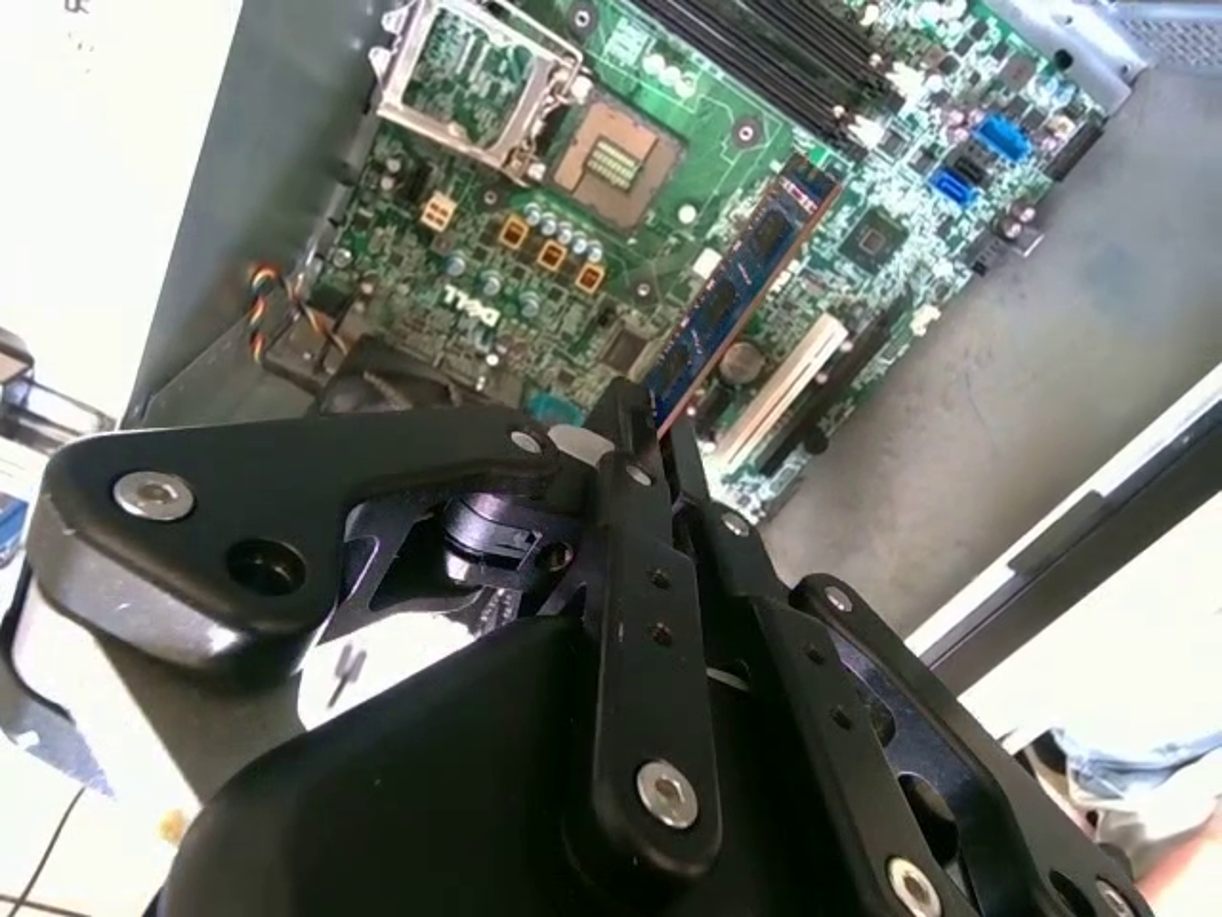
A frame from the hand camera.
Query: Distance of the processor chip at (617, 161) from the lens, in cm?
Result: 30.3
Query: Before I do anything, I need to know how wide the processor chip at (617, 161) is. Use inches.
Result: 1.5
